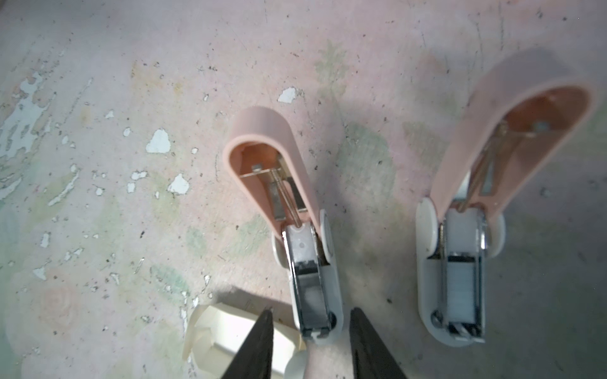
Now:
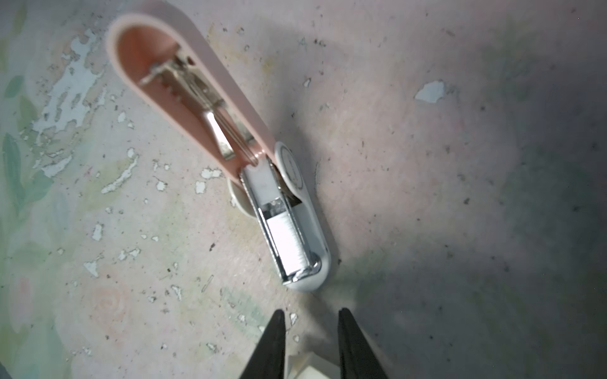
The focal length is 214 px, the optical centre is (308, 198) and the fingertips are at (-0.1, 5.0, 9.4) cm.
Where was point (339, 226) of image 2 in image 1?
[235, 200]
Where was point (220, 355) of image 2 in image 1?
[152, 324]
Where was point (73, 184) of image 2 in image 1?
[23, 202]
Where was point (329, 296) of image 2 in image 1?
[232, 255]
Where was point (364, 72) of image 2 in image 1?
[243, 86]
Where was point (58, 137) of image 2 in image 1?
[8, 164]
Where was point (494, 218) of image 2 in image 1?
[334, 176]
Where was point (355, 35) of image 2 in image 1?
[236, 61]
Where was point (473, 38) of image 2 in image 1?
[309, 57]
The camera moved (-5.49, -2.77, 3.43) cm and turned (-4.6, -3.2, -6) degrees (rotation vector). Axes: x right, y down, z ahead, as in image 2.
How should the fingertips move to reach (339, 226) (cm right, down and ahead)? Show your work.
Match in image 1: (235, 200)
Lens distortion: small
Corrected for the turn = (235, 200) rotated by (4.6, 3.2, 6) degrees = (249, 176)
Parallax in x = 249 - 339 = -90 px
Pixels from centre = 249 - 308 = -59 px
Depth = (focal length · move right - pixels from centre · move ahead) / parallax = (214 · (-5.49) - (-59) · 3.43) / (-90) = (-1174.86 - (-202.37)) / (-90) = -972.49 / (-90) = 10.8 cm
Right of the camera = (x - centre x) · depth / focal length = (339 - 308) · 10.8 / 214 = 1.6 cm
Down from the camera = (y - centre y) · depth / focal length = (226 - 198) · 10.8 / 214 = 1.4 cm
From the fingertips = (right, down, depth) - fingertips = (1.6, 1.4, 10.8) - (-0.1, 5.0, 9.4) = (1.7, -3.6, 1.4) cm
Would closing now pinch that exact spot? no
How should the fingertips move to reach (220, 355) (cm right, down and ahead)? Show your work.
Match in image 1: (152, 324)
Lens distortion: small
Corrected for the turn = (152, 324) rotated by (4.6, 3.2, 6) degrees = (165, 283)
Parallax in y = 283 - 355 = -72 px
Pixels from centre = 283 - 198 = 85 px
Depth = (focal length · move down - pixels from centre · move ahead) / parallax = (214 · (-2.77) - 85 · 3.43) / (-72) = (-592.78 - 291.55) / (-72) = -884.33 / (-72) = 12.3 cm
Right of the camera ≈ -5.1 cm
Down from the camera ≈ 8.5 cm
From the fingertips = (right, down, depth) - fingertips = (-5.1, 8.5, 12.3) - (-0.1, 5.0, 9.4) = (-5.0, 3.5, 2.9) cm
Would closing now pinch that exact spot? no
